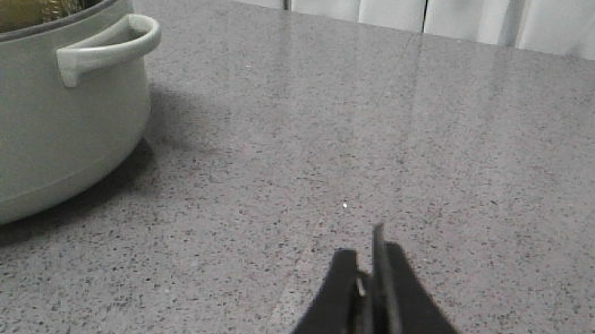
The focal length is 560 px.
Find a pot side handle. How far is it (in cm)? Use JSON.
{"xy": [119, 51], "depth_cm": 33.6}
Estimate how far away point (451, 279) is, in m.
0.364
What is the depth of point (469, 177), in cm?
46.7
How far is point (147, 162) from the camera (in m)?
0.447
